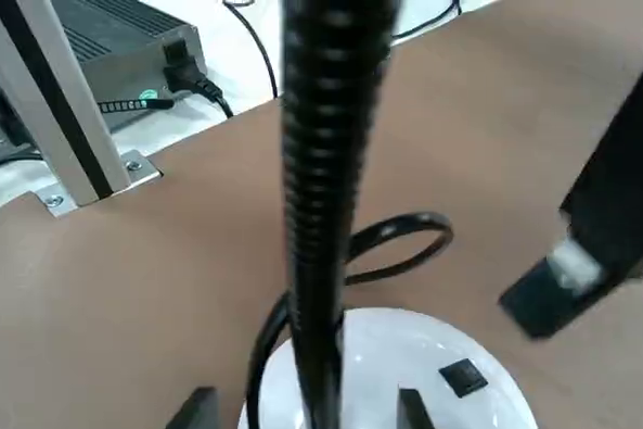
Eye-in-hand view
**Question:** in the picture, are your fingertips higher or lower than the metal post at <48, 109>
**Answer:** lower

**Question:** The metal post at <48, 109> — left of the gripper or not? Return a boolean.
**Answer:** true

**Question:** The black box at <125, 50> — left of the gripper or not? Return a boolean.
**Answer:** true

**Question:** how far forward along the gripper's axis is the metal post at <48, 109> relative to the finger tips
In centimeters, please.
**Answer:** 11.1 cm

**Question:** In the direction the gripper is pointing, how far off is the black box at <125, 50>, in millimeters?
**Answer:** 236 mm

